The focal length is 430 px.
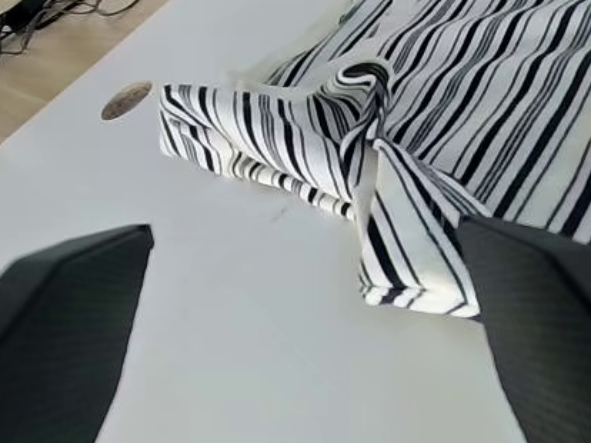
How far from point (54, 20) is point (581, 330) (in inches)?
33.14

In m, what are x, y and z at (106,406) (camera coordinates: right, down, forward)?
(-0.034, 0.033, 0.076)

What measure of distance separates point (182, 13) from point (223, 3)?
5.8 centimetres

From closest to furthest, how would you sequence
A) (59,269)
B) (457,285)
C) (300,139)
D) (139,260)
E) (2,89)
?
(59,269) < (139,260) < (457,285) < (300,139) < (2,89)

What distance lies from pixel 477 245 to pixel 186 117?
186 mm

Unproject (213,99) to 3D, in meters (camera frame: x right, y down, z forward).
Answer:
(-0.043, -0.063, 0.221)

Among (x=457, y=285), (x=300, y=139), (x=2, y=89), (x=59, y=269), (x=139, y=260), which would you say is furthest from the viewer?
(x=2, y=89)

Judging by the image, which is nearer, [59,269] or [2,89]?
[59,269]

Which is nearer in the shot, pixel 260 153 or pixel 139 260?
pixel 139 260

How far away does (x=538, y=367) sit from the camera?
0.071 metres

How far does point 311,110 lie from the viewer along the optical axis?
0.712ft

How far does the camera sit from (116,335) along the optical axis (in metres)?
0.081

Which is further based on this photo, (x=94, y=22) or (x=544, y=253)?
(x=94, y=22)

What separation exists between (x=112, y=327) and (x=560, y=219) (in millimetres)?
140

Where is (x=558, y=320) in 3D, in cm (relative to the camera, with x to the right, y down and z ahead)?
(3.8, 1.4, 6.5)

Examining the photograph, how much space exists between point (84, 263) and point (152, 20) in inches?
19.24

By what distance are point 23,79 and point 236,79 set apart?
0.425 m

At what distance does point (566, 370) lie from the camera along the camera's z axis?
0.064 m

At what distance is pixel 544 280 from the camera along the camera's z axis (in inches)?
2.68

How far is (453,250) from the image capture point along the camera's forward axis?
13.6 cm

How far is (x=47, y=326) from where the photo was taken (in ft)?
0.200

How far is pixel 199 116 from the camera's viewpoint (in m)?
0.228

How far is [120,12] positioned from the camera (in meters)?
0.591
